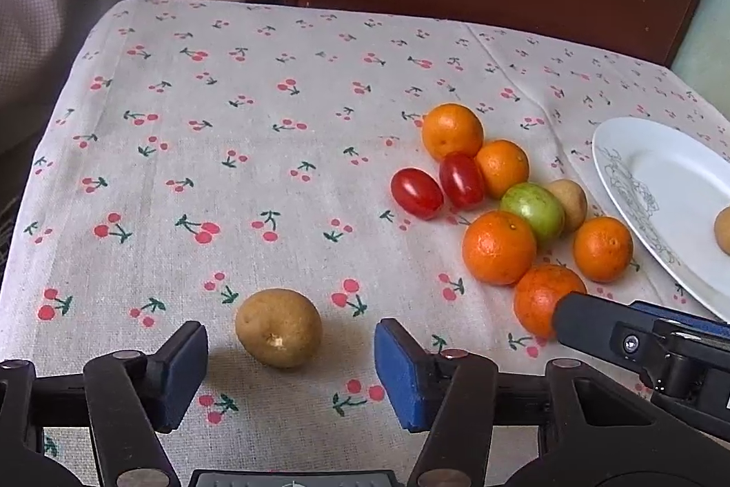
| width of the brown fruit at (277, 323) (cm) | 2.7 |
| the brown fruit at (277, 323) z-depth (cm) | 15.6 |
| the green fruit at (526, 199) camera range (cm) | 21.7 |
